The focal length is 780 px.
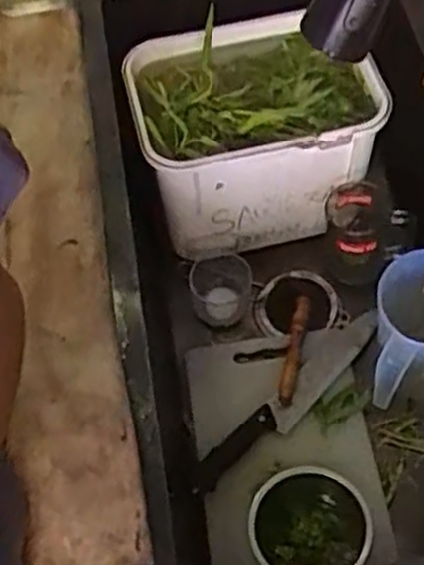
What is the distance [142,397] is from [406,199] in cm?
39.6

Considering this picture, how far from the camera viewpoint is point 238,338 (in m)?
0.93

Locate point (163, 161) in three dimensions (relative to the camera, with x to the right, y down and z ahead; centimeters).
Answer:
(-5.0, -12.5, 81.8)

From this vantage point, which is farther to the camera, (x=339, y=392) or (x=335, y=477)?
(x=339, y=392)

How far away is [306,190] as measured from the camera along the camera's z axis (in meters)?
0.89

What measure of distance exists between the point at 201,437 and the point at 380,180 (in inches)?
14.03

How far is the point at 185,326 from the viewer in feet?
3.08

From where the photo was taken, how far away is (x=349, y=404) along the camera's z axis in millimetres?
866

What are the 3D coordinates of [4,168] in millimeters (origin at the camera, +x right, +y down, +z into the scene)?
(-118, -65, 453)

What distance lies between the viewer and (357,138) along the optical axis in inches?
32.64

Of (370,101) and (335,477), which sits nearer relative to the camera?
(335,477)

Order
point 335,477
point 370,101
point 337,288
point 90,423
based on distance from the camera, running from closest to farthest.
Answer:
point 90,423, point 335,477, point 370,101, point 337,288

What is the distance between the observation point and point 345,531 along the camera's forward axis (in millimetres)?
779

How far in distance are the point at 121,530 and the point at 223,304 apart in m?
0.34

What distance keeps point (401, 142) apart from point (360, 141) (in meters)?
0.06

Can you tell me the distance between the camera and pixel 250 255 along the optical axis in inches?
38.51

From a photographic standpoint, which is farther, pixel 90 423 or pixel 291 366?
pixel 291 366

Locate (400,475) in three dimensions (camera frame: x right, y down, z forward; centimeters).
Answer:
(20.4, 20.9, 82.7)

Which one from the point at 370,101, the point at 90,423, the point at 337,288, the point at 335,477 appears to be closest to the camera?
the point at 90,423

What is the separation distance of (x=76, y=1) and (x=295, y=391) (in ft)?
1.70

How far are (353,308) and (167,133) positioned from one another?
1.010 ft

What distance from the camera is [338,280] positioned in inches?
37.08

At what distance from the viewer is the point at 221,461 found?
0.83 m
